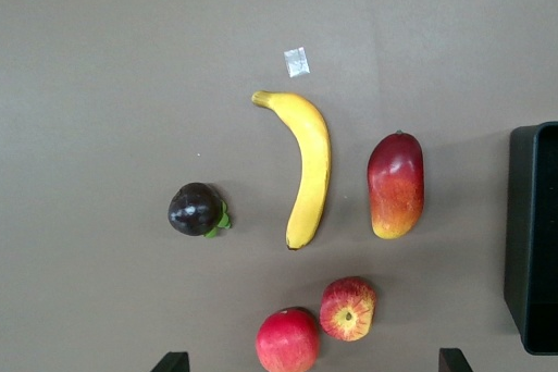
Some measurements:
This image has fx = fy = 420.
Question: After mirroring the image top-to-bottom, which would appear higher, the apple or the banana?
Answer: the apple

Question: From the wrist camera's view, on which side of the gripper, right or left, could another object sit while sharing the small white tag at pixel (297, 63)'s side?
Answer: left

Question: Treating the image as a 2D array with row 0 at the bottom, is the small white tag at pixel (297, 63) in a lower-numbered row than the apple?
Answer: no

